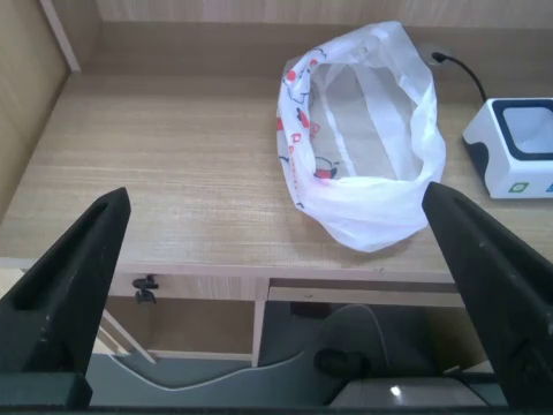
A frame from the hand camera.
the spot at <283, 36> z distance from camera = 664 millimetres
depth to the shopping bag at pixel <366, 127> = 548 millimetres
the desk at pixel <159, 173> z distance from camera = 474 millimetres
